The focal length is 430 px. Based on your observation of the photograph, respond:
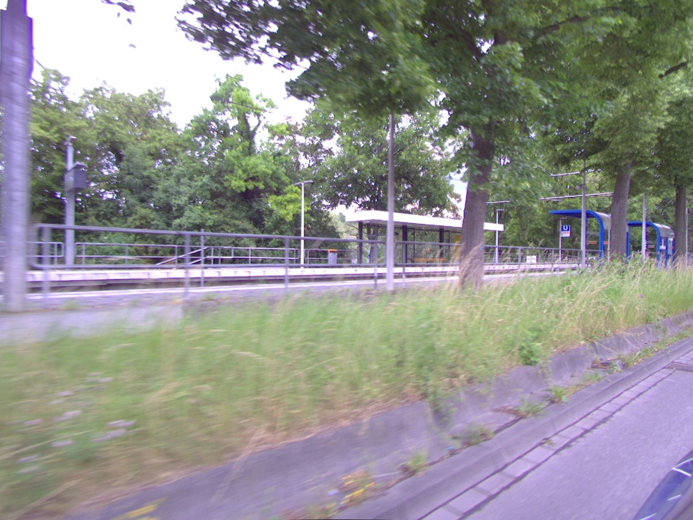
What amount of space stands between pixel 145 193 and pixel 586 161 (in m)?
21.4

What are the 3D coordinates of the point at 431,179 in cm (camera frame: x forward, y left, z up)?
(2775, -547, 498)

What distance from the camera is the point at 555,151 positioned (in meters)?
13.5

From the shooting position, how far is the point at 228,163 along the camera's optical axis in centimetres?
2514

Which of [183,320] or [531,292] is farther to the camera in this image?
[531,292]

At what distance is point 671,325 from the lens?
8227 mm

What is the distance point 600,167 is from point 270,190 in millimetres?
19056

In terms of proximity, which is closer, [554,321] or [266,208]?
[554,321]

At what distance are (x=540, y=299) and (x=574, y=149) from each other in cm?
753

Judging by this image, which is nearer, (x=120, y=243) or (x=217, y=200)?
(x=120, y=243)

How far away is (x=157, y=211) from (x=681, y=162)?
27283 millimetres

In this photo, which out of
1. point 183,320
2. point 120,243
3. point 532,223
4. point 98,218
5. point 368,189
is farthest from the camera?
point 532,223

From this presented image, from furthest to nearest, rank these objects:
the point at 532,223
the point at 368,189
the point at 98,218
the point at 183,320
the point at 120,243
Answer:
the point at 532,223 → the point at 368,189 → the point at 98,218 → the point at 120,243 → the point at 183,320

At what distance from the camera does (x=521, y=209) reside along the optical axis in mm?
37228

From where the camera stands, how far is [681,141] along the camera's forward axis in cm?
1238

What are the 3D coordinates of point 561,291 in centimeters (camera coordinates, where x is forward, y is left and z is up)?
(713, -353, -50)

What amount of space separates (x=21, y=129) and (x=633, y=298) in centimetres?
910

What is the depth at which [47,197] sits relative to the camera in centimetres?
2195

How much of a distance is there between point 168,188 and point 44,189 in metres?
7.82

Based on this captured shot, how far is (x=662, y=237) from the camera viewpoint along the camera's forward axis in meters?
21.3

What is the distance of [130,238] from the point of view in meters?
21.8

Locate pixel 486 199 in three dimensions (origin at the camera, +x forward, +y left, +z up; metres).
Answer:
(7.59, -2.46, 1.03)

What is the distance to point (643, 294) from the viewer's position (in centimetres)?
858
